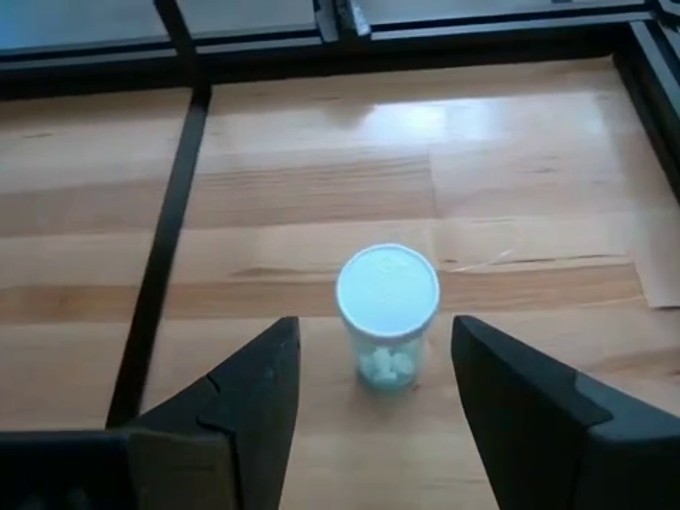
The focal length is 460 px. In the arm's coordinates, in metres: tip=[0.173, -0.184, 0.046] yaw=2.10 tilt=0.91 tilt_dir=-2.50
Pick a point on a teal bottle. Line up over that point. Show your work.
Teal bottle: pixel (387, 315)
Going straight down, the gripper lands at: (386, 338)
Gap right in the image ≈ 0.001 m
Gap up in the image ≈ 0.005 m
Image right, in the arm's axes = (cos(yaw), sin(yaw)) = (cos(2.10), sin(2.10)) = (-0.505, 0.863)
Image up, in the arm's axes = (-sin(yaw), cos(yaw)) = (-0.863, -0.505)
Move = gap right × image right + gap up × image up = 0.001 × (-0.505, 0.863) + 0.005 × (-0.863, -0.505) = (-0.005, -0.002) m
Goal = tip + move = (0.173, -0.184) + (-0.005, -0.002) = (0.168, -0.186) m
Length of the move = √((-0.005)² + (-0.002)²) = 0.005 m
Lined up to begin with (within 0.02 m)? 0.005 < 0.02, so yes
